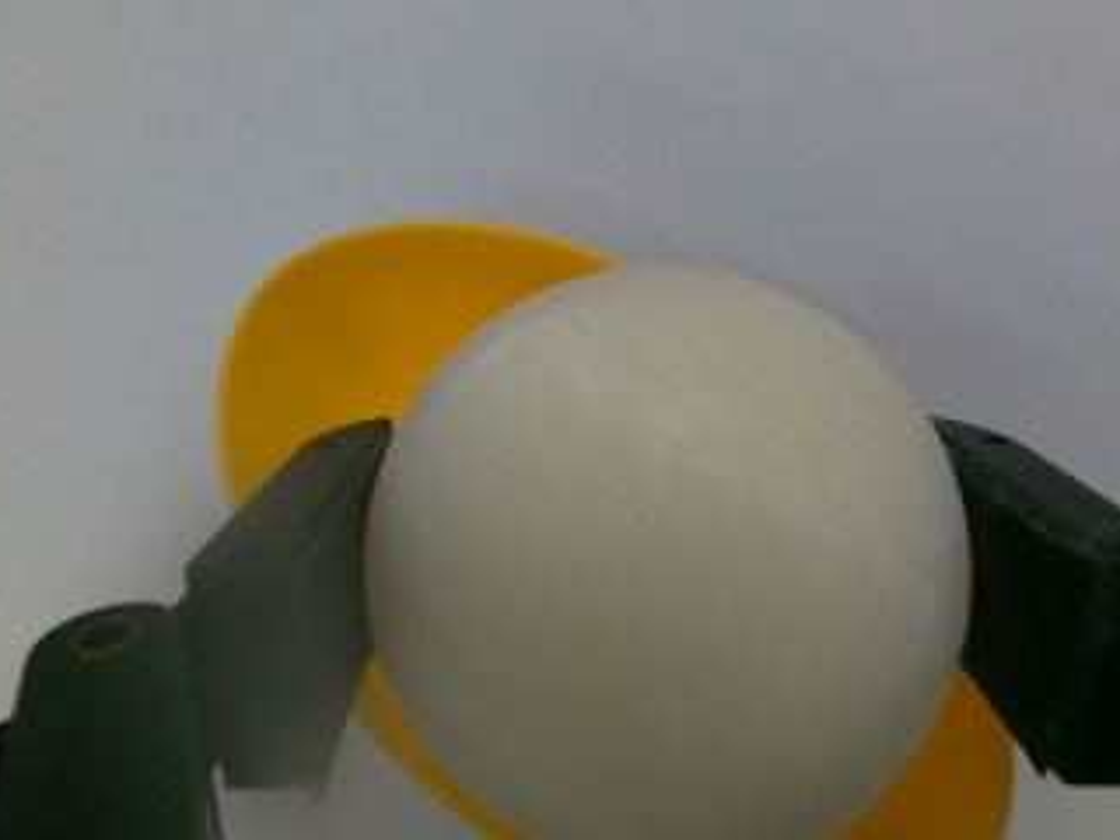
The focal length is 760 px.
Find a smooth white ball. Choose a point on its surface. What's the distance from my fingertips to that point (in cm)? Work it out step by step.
Where the fingertips would meet: pixel (643, 463), depth ≈ 11.2 cm
Smooth white ball: pixel (670, 568), depth ≈ 7.2 cm
Forward = object depth - fingertip depth = 7.2 - 11.2 = -4.0 cm
Right of the fingertips ≈ -0.1 cm
Down from the fingertips ≈ 0.8 cm
Straight-line distance = √(forward² + right² + down²) = √((-4.0)² + (-0.1)² + 0.8²) = 4.1 cm
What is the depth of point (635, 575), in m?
0.07
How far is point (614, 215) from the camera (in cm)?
18.4
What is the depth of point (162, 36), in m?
0.21
